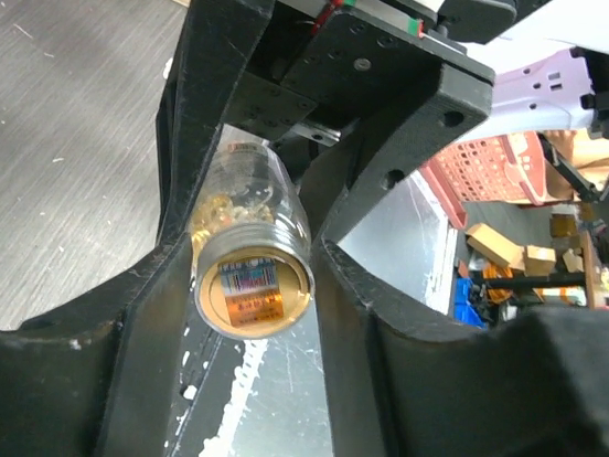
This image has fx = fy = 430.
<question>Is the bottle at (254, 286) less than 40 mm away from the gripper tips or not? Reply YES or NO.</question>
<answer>YES</answer>
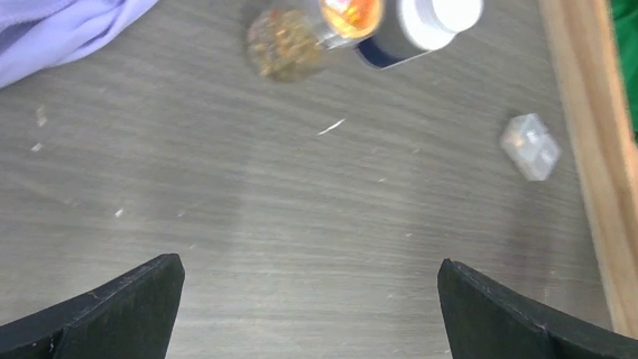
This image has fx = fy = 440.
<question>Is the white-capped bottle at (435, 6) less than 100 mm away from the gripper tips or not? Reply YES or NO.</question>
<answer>NO</answer>
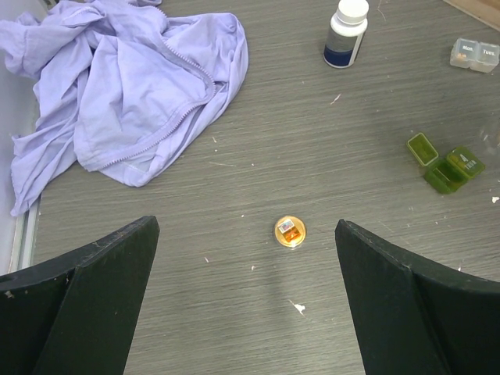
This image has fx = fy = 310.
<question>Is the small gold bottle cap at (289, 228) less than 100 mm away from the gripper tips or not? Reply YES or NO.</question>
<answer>NO</answer>
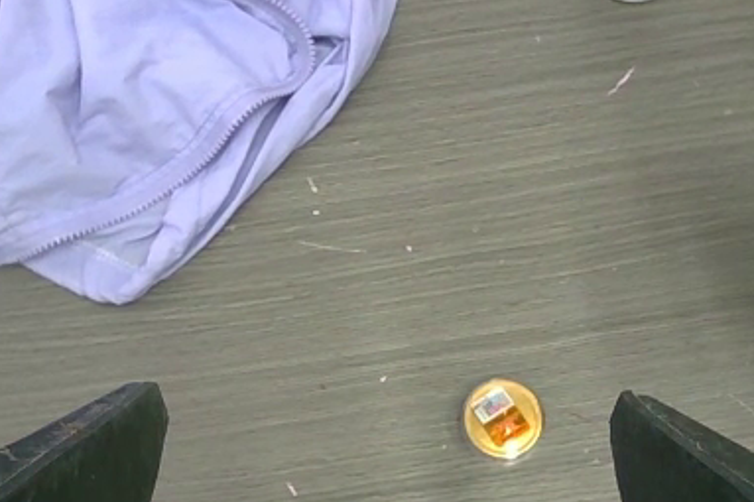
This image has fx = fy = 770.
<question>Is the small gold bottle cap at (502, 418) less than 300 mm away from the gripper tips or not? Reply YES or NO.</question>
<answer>YES</answer>
